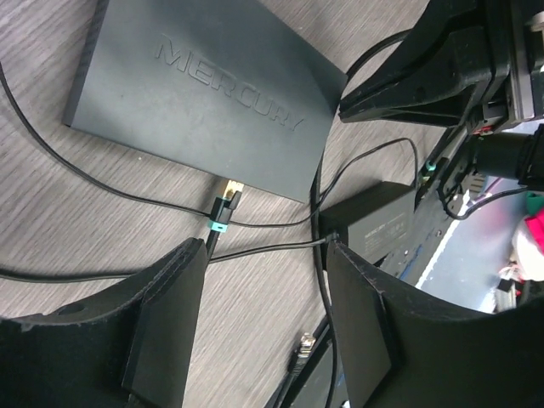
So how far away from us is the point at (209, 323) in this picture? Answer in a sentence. It's 250mm away.
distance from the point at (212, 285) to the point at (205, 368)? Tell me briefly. ~71mm
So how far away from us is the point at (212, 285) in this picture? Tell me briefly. Approximately 244mm.
